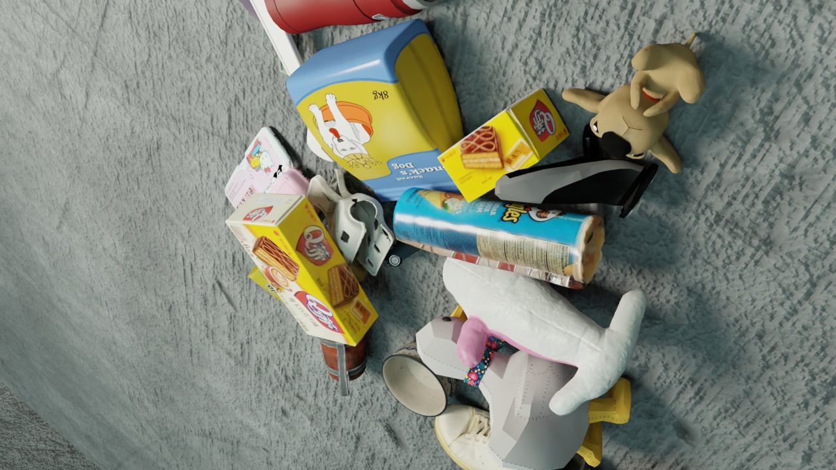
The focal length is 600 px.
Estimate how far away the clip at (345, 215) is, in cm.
80.9
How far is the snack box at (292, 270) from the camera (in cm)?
82.4
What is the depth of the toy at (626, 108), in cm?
52.9
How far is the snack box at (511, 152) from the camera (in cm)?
63.0
